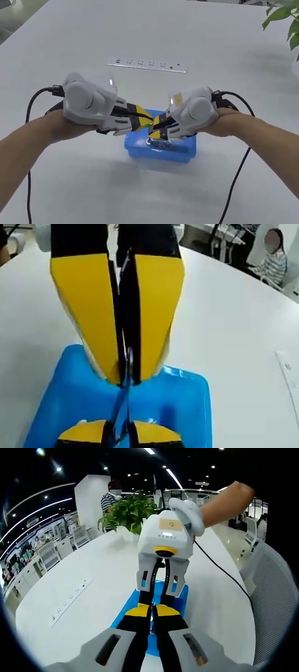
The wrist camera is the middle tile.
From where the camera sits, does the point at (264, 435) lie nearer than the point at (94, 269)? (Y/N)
N
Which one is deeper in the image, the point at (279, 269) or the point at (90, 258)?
point at (279, 269)
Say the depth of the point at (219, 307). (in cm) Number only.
38.4
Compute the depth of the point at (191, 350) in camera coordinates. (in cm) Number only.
26.2
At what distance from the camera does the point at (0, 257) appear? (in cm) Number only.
59.0
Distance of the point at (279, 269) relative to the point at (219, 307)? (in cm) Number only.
172.4
